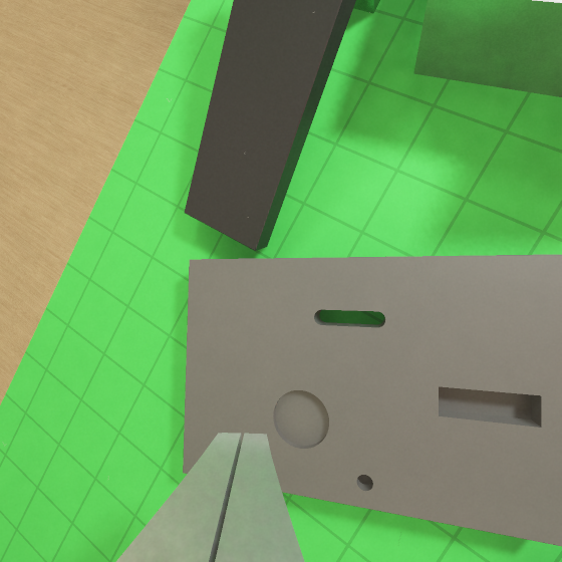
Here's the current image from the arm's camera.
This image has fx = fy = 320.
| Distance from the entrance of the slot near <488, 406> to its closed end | 0.9 centimetres |
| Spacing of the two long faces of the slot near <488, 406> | 1.4 centimetres |
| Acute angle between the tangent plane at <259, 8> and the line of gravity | 70 degrees |
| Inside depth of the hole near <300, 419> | 0.4 centimetres |
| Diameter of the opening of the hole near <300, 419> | 3.0 centimetres |
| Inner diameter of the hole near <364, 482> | 0.8 centimetres |
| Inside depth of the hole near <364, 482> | 0.6 centimetres |
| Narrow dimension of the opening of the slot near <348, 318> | 0.8 centimetres |
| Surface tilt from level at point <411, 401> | 0 degrees |
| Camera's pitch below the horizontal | 74 degrees |
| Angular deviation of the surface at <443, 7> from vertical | 0 degrees |
